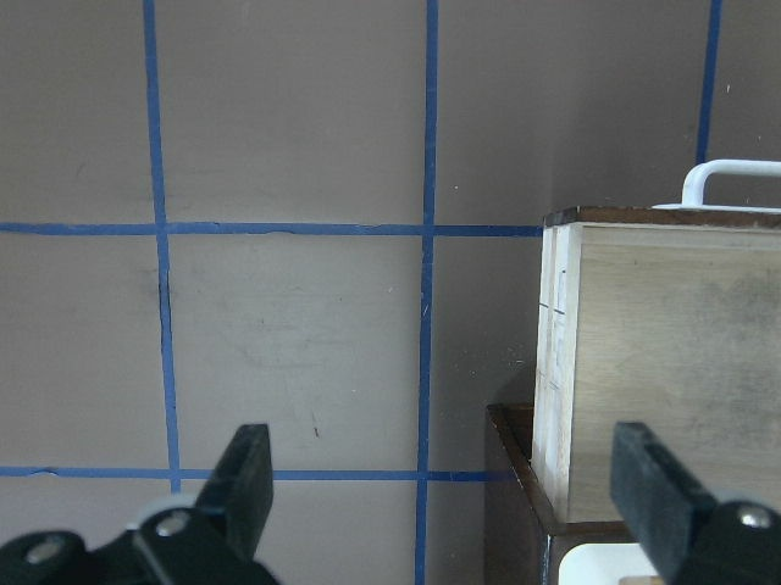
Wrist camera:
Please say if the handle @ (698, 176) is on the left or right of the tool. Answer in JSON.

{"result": "right"}

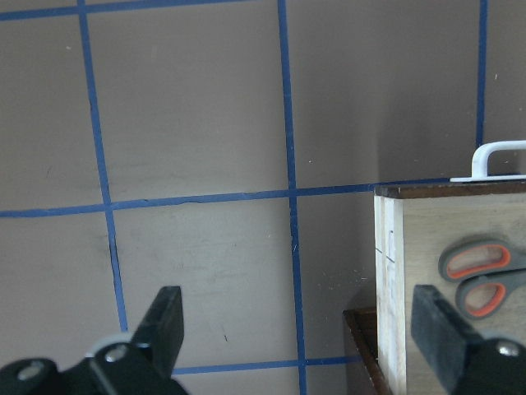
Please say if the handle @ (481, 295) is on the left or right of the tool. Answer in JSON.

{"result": "right"}

